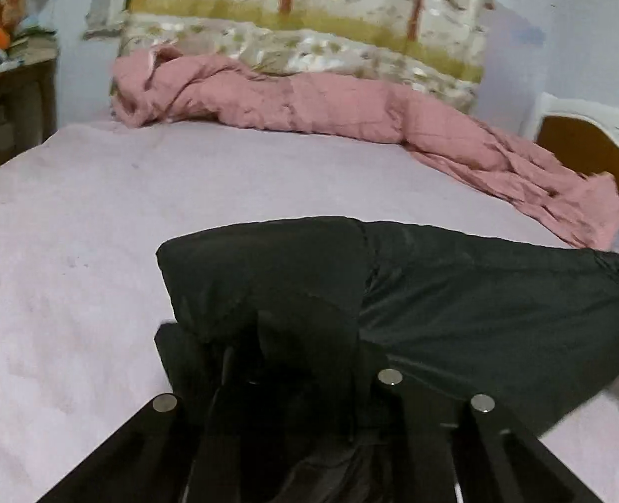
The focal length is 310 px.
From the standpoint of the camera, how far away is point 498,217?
2.087ft

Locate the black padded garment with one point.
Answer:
(444, 314)

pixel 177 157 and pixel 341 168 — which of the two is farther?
pixel 341 168

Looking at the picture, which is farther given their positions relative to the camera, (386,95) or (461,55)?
(461,55)

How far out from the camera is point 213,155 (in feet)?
1.968

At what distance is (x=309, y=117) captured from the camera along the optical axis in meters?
0.826

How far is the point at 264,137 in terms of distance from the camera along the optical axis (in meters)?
0.772

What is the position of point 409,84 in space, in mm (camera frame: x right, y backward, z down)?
(402, -1061, -673)

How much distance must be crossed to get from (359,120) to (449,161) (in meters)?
0.304

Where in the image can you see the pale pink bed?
(71, 254)

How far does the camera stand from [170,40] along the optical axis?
0.805 metres

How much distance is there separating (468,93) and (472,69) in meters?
0.117

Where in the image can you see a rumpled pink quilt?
(369,120)

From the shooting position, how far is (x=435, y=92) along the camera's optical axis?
3.569 ft

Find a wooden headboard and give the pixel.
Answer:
(618, 164)

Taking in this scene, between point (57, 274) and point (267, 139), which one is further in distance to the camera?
point (267, 139)

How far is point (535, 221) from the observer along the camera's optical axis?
0.679 meters

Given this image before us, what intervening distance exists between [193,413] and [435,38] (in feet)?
4.539

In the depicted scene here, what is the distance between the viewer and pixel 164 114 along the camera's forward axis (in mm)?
736

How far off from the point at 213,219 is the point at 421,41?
1.138 m

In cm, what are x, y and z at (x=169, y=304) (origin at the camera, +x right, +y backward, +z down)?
(-13.4, -26.9, 5.1)
